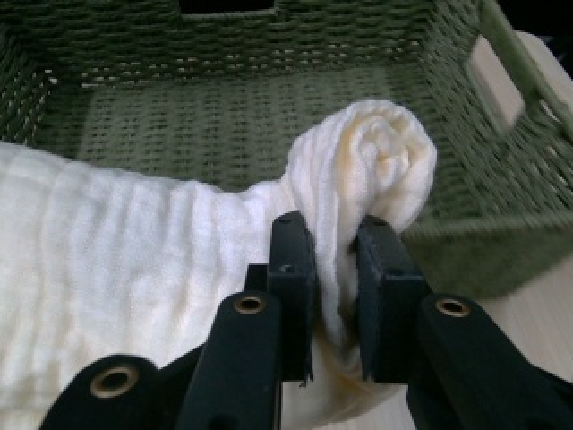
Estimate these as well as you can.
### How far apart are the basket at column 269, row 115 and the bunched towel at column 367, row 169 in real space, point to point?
about 28.2 centimetres

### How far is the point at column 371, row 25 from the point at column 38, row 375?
about 37.7 centimetres

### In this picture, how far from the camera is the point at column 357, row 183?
about 9.7 centimetres

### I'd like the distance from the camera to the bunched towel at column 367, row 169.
about 10.1 centimetres

